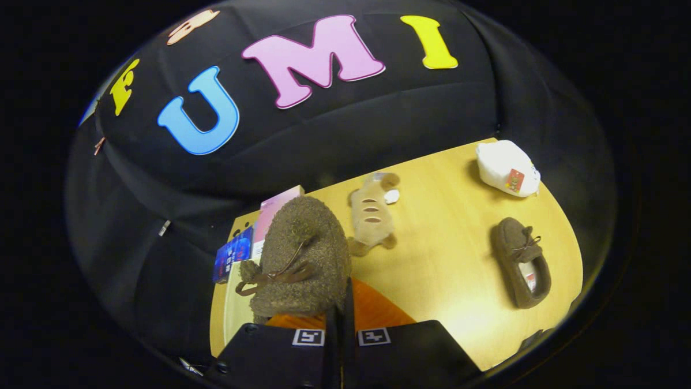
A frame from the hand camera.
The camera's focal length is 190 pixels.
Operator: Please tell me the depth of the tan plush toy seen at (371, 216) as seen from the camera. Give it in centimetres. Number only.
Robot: 42.9
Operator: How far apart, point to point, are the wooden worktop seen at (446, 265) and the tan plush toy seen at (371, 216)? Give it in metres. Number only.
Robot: 0.214
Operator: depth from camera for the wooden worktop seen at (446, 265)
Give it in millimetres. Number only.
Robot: 329
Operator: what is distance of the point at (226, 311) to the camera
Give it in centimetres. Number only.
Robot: 24.5
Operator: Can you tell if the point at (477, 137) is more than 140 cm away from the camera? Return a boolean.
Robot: False
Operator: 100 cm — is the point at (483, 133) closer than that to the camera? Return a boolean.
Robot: True
